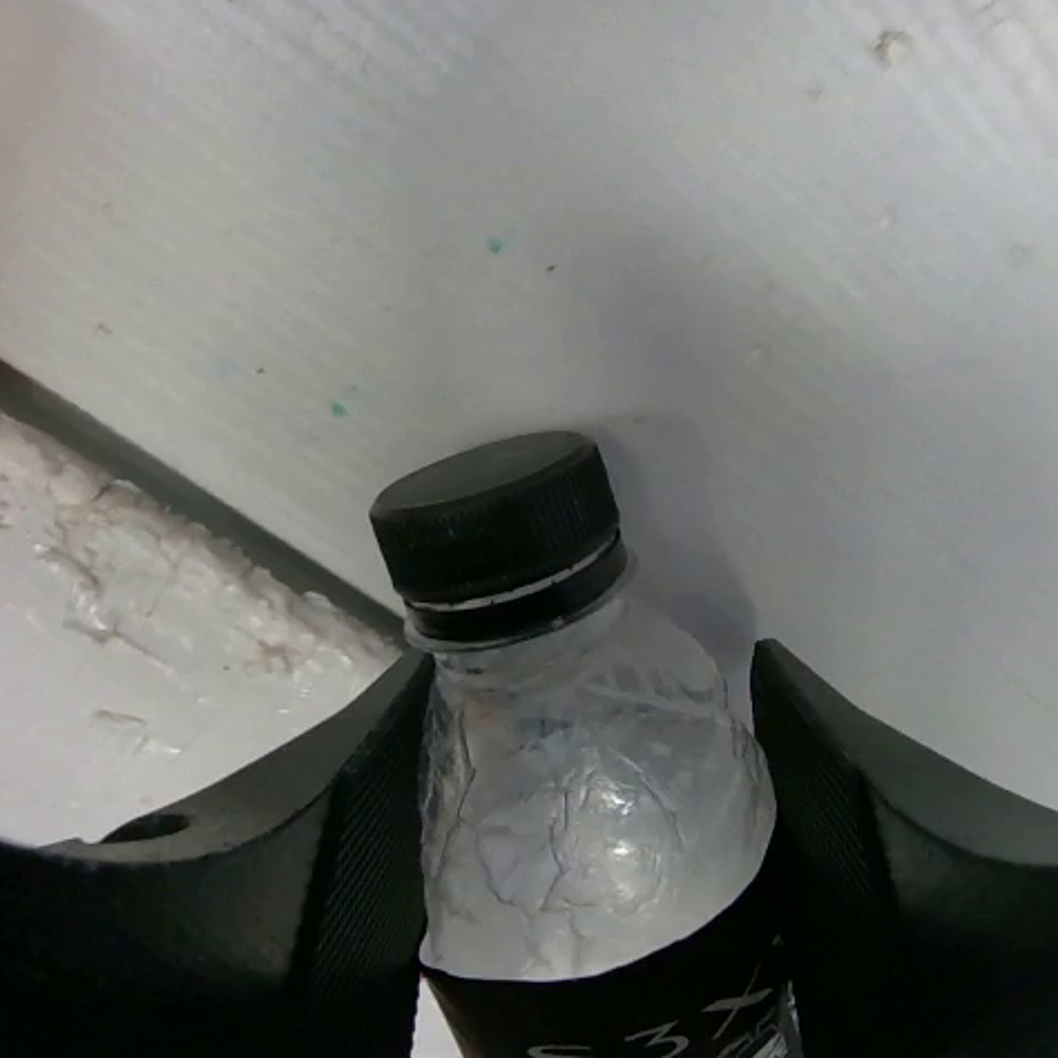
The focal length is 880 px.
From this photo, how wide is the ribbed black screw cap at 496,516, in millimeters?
31 mm.
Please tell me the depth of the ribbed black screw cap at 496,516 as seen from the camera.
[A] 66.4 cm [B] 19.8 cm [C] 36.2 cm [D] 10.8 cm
D
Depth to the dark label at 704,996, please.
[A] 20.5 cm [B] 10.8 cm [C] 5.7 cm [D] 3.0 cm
B
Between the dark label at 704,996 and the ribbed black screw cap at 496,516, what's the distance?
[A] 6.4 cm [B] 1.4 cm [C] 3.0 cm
A
